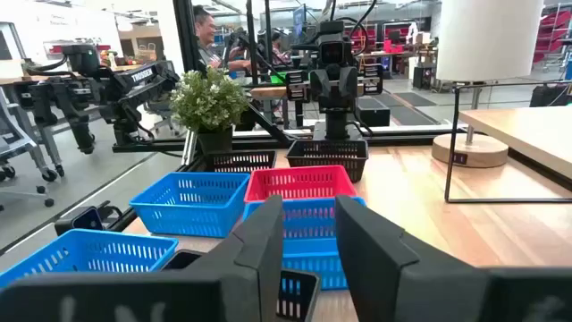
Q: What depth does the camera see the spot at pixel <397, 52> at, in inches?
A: 159.2 inches
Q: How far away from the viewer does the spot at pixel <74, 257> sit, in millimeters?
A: 348 millimeters
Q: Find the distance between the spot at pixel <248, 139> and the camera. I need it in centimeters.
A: 76.7 centimeters
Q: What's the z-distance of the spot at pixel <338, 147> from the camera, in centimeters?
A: 56.4 centimeters
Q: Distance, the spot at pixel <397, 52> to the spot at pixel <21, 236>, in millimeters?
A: 4414 millimeters
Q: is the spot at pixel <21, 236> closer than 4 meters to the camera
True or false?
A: true
